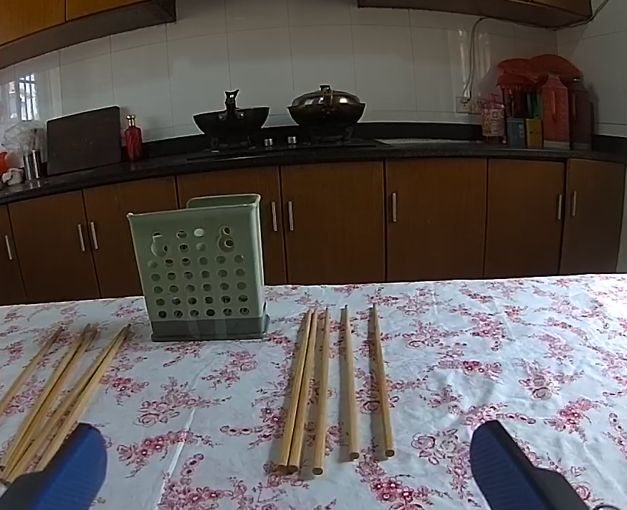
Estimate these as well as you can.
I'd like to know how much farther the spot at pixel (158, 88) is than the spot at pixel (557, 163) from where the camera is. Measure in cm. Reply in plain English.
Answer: The spot at pixel (158, 88) is 36.9 cm farther back.
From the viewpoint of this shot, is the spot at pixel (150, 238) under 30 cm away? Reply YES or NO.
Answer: NO.
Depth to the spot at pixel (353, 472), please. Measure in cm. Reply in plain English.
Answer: It's about 26.2 cm away.
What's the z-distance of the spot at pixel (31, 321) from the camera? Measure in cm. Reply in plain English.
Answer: About 51.4 cm from the camera.
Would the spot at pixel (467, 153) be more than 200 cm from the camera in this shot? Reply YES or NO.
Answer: NO.
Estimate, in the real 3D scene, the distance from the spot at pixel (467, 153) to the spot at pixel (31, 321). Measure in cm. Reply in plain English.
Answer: Roughly 153.5 cm.
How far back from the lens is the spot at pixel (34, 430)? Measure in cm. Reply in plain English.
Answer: 28.9 cm or so.
